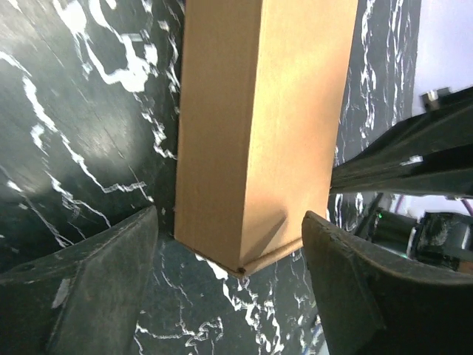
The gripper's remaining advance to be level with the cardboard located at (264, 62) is 1.0 inches.
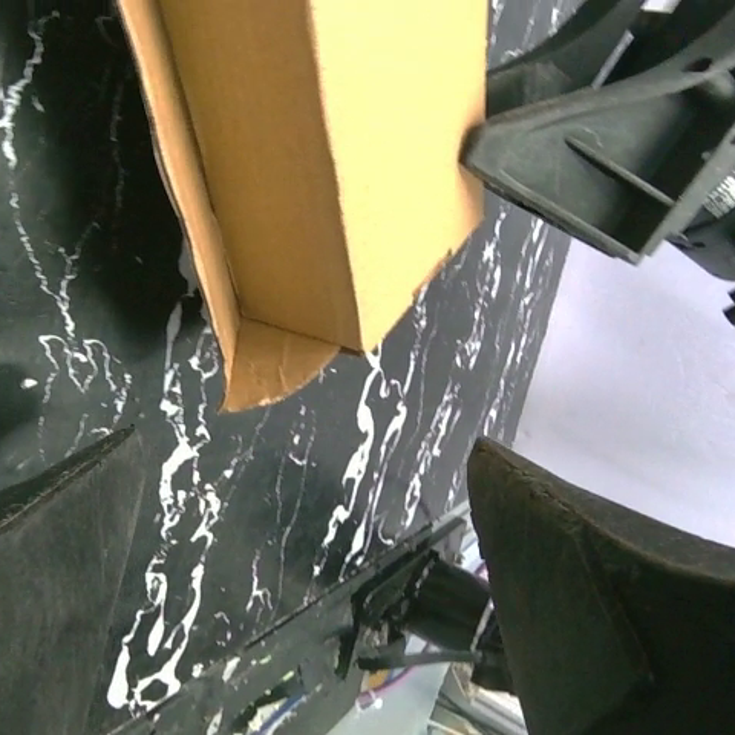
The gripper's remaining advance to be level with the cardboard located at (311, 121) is 1.9 inches.
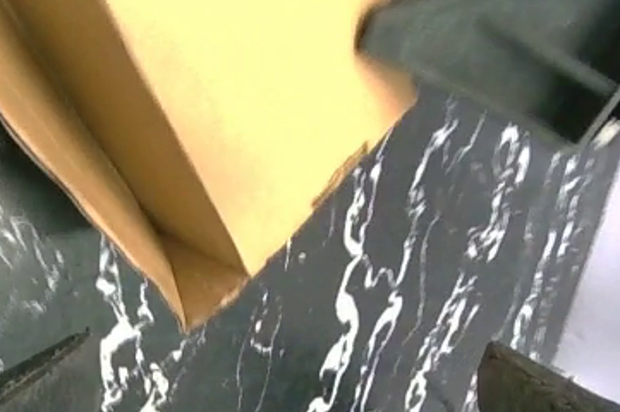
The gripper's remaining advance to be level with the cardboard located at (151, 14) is 2.1 inches.
